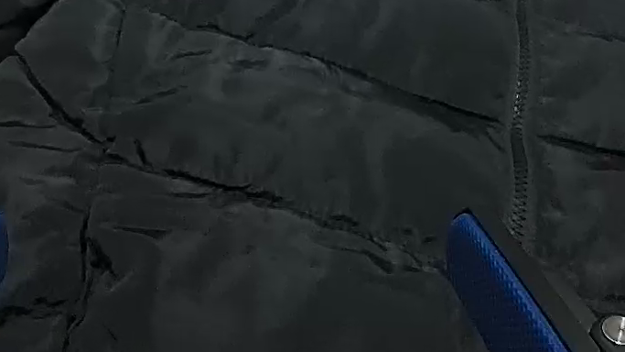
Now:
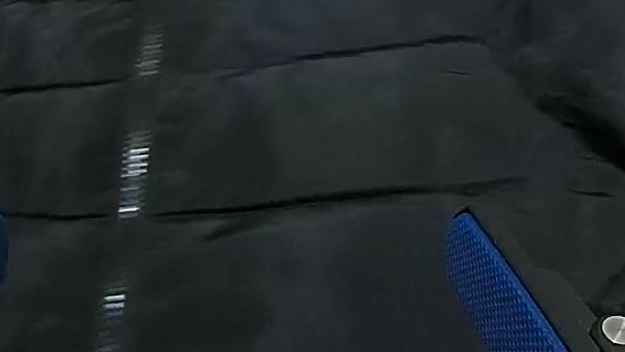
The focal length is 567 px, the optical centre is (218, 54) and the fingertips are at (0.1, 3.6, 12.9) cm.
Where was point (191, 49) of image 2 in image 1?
out of view
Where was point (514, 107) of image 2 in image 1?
out of view
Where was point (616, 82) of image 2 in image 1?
out of view
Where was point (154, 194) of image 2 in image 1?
[531, 112]
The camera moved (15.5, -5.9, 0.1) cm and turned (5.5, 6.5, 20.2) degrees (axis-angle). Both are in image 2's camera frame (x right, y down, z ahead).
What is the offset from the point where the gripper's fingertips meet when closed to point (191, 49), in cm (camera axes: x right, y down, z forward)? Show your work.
Same point in image 1: out of view, so can't triangulate
Estimated depth ~ 28.2 cm
Right of the camera = (x - centre x) * depth / focal length = (191 - 218) * 28.2 / 567 = -1.3 cm
Down from the camera = (y - centre y) * depth / focal length = (49 - 54) * 28.2 / 567 = -0.2 cm
Offset = (right, down, depth) - fingertips = (-1.3, -0.2, 28.2) - (0.1, 3.6, 12.9) = (-1.4, -3.8, 15.3) cm
Between the fingers? no
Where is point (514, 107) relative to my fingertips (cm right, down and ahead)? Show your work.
Same point in image 1: out of view, so can't triangulate
Estimated depth ~ 21.8 cm
Right of the camera ~ 12.7 cm
Down from the camera ~ 2.3 cm
Offset = (right, down, depth) - fingertips = (12.7, 2.3, 21.8) - (0.1, 3.6, 12.9) = (12.6, -1.3, 8.9) cm
Between the fingers? no
